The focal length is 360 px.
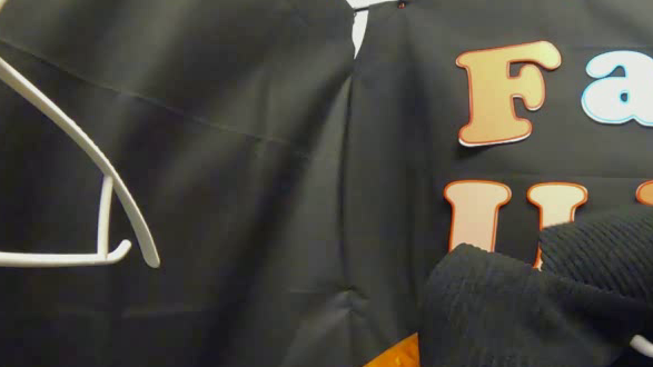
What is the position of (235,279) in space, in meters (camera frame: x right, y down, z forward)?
(-0.203, 0.222, 0.711)

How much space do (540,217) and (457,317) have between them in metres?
0.675

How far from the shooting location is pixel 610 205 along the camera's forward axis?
0.542m

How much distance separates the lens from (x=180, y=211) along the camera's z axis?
0.618 meters

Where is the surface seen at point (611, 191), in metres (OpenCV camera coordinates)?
(0.563, 0.027, 0.546)

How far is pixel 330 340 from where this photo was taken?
2.714 feet

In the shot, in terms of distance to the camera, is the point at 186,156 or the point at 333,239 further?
the point at 333,239

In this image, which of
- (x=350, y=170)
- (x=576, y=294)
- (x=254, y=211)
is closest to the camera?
(x=576, y=294)

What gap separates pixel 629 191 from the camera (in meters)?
0.519

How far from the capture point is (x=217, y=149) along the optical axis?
2.276 feet

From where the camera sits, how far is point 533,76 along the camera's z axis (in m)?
0.729

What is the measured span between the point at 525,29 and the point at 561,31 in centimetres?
10.4

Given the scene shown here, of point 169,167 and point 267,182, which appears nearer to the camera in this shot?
point 169,167

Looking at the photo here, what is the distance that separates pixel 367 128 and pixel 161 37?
621 millimetres

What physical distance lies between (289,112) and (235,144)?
195 millimetres

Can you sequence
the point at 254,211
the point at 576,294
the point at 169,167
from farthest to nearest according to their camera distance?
the point at 254,211 → the point at 169,167 → the point at 576,294

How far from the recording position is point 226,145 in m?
0.712

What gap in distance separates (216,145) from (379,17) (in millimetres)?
796

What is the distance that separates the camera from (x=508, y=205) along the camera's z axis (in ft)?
2.295

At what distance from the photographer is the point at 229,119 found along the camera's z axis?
28.39 inches

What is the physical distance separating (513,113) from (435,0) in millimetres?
585

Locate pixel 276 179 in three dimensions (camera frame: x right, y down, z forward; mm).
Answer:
(-118, -9, 826)

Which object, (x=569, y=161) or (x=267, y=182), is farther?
(x=267, y=182)
